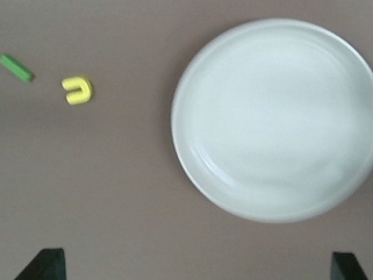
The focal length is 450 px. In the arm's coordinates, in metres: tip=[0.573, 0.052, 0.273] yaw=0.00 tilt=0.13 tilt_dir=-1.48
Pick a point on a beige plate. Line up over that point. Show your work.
Beige plate: pixel (278, 120)
Where the gripper would land: (214, 89)
Error right in the image ~ 0.062 m
Error up in the image ~ -0.032 m
Image right, in the arm's axes = (cos(yaw), sin(yaw)) = (cos(0.00), sin(0.00)) = (1.000, 0.000)
Image up, in the arm's axes = (-sin(yaw), cos(yaw)) = (0.000, 1.000)
Move = error right * image right + error up * image up = 0.062 * (1.000, 0.000) + (-0.032) * (0.000, 1.000) = (0.062, -0.032) m
Goal = tip + move = (0.573, 0.052) + (0.062, -0.032) = (0.635, 0.020) m
Length of the move = sqrt(0.062**2 + (-0.032)**2) = 0.070 m
Already lined up (within 0.02 m)? 0.070 >= 0.02, so no
